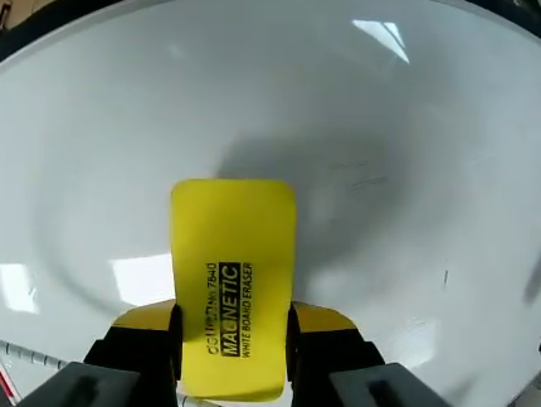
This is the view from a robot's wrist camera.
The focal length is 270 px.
### depth of the surface at (24, 143)
Give it in inches. Roughly is fine.
5

### What's the distance to the surface at (362, 208) from the camera position (inches)? Roughly is fine.
6

### What's the depth to the surface at (49, 352) (inches)? Roughly is fine.
6

